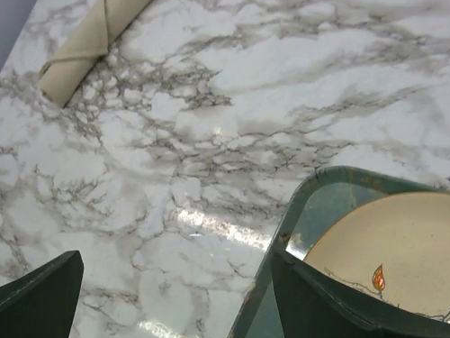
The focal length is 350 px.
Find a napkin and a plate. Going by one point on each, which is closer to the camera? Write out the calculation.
Napkin: pixel (112, 13), depth ≈ 53.8 cm
Plate: pixel (401, 249), depth ≈ 29.2 cm
Comparison: 29.2 < 53.8
Closer to the camera: plate
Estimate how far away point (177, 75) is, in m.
0.491
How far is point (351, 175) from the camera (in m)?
0.334
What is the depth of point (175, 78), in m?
0.491
